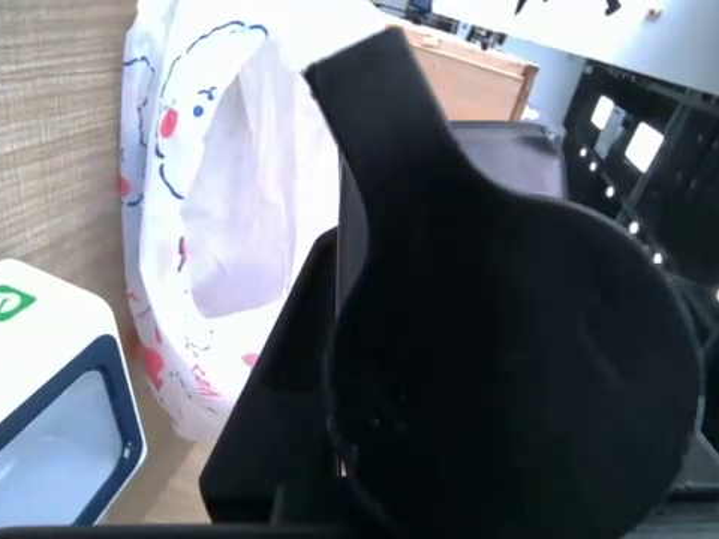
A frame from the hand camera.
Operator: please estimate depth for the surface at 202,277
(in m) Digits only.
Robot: 0.436
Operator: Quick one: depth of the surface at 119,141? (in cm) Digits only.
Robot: 26.7
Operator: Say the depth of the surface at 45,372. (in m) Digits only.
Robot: 0.185
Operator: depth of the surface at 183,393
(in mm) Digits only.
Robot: 346
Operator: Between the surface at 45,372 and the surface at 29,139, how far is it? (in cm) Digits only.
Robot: 9.8
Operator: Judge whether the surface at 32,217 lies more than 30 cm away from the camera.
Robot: No.
